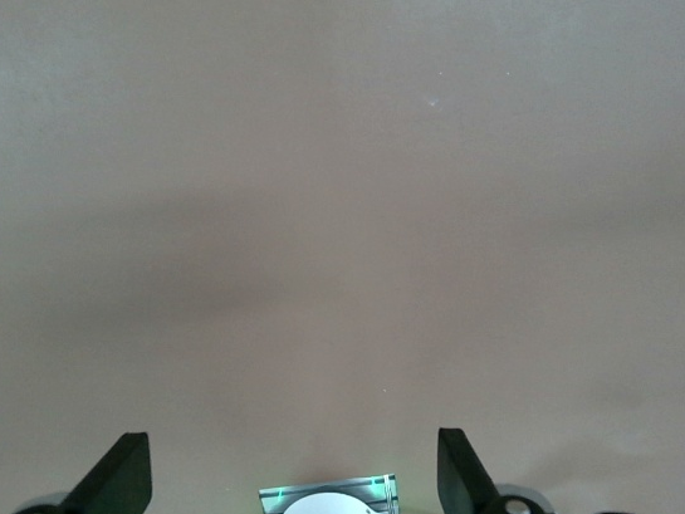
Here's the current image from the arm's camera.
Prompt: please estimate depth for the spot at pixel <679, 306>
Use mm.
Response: 618 millimeters

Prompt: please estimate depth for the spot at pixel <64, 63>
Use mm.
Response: 492 millimeters

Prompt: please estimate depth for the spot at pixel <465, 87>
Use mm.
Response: 518 millimeters

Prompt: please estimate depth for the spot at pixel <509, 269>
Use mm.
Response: 592 millimeters

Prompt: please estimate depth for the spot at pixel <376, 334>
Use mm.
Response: 616 millimeters

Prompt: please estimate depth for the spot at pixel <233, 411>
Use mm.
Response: 649 millimeters

